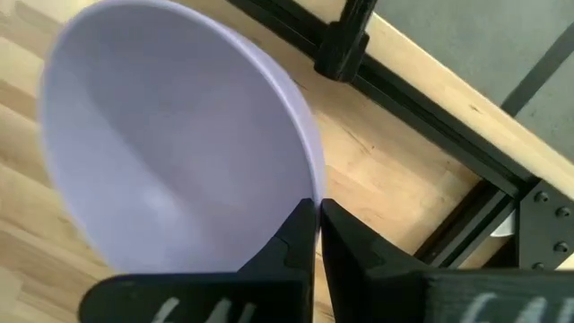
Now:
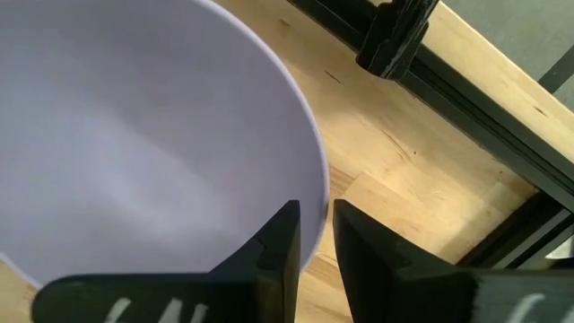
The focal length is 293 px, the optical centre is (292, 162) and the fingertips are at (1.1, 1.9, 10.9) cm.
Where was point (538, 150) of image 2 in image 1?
[473, 140]
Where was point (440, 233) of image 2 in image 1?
[403, 220]
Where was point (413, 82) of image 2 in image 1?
[362, 85]
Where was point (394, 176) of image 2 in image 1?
[356, 168]
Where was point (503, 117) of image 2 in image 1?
[441, 114]
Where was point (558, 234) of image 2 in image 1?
[498, 214]
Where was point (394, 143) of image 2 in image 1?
[353, 138]
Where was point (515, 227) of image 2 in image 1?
[464, 209]
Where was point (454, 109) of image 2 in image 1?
[400, 108]
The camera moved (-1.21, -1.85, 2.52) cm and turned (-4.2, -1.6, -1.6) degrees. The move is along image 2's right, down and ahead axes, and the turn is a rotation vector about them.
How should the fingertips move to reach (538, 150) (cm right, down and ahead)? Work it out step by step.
Same point in image 1: (473, 140)
Lens distortion: small
Corrected for the turn = (473, 140) rotated by (4.2, 1.6, 1.6) degrees = (487, 123)
Parallax in x = 487 − 538 = -51 px
Pixels from centre = 487 − 292 = 195 px
Depth = (focal length × move right − pixels from centre × move ahead) ÷ parallax = (293 × (-1.21) − 195 × 2.52) ÷ (-51) = (-354.53 − 491.4) ÷ (-51) = -845.93 ÷ (-51) = 16.6 cm
Right of the camera ≈ 14.1 cm
Down from the camera ≈ -0.7 cm
From the fingertips = (right, down, depth) − fingertips = (14.1, -0.7, 16.6) − (1.1, 1.9, 10.9) = (13.0, -2.6, 5.7) cm
If I closed now, would that point be between the fingertips? no
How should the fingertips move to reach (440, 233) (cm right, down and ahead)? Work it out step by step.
Same point in image 1: (403, 220)
Lens distortion: small
Corrected for the turn = (403, 220) rotated by (4.2, 1.6, 1.6) degrees = (410, 202)
Parallax in y = 202 − 233 = -31 px
Pixels from centre = 202 − 162 = 40 px
Depth = (focal length × move down − pixels from centre × move ahead) ÷ parallax = (293 × (-1.85) − 40 × 2.52) ÷ (-31) = (-542.05 − 100.8) ÷ (-31) = -642.85 ÷ (-31) = 20.7 cm
Right of the camera = (x − centre x) × depth ÷ focal length = (440 − 292) × 20.7 ÷ 293 = 10.5 cm
Down from the camera = (y − centre y) × depth ÷ focal length = (233 − 162) × 20.7 ÷ 293 = 5.0 cm
From the fingertips = (right, down, depth) − fingertips = (10.5, 5.0, 20.7) − (1.1, 1.9, 10.9) = (9.4, 3.1, 9.8) cm
If I closed now, would that point be between the fingertips? no
